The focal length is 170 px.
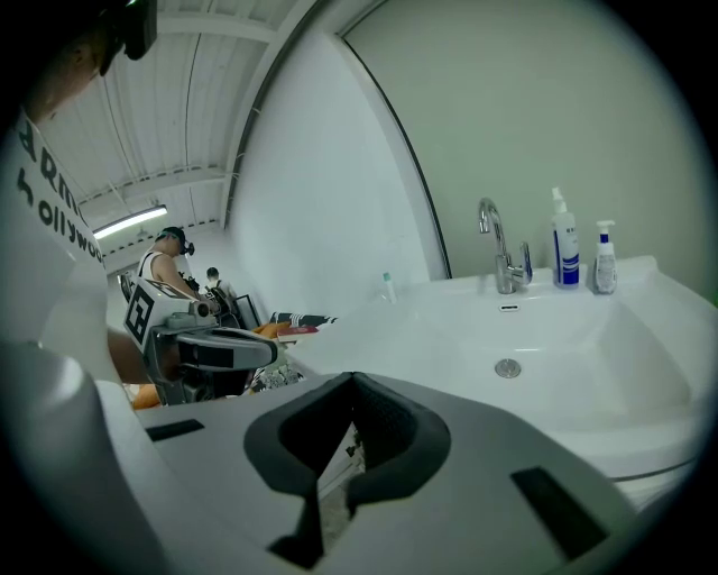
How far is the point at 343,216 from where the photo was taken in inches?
32.10

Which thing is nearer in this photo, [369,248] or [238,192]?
[369,248]

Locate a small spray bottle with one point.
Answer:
[606,258]

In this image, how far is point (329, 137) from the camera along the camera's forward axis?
693 millimetres

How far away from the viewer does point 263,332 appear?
1.749 meters

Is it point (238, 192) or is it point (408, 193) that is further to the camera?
point (238, 192)

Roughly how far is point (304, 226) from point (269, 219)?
0.644 meters

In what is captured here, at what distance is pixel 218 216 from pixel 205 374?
4.449 m

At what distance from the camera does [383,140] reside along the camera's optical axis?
1.764 ft

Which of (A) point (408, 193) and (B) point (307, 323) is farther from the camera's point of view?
(B) point (307, 323)

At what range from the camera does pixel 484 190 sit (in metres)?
0.506

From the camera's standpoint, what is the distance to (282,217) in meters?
1.260

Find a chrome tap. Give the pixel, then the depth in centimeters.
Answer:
(499, 252), 37.2 centimeters

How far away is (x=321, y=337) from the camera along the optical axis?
1.672 feet

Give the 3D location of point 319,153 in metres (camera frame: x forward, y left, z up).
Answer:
(0.775, 0.200, 0.752)

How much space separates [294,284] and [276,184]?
2.851 ft

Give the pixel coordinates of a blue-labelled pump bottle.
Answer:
[564,243]

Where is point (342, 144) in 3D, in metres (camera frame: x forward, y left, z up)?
(0.661, 0.061, 0.693)

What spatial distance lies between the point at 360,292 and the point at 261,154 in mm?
1609

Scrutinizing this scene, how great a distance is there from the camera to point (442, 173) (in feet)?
1.924
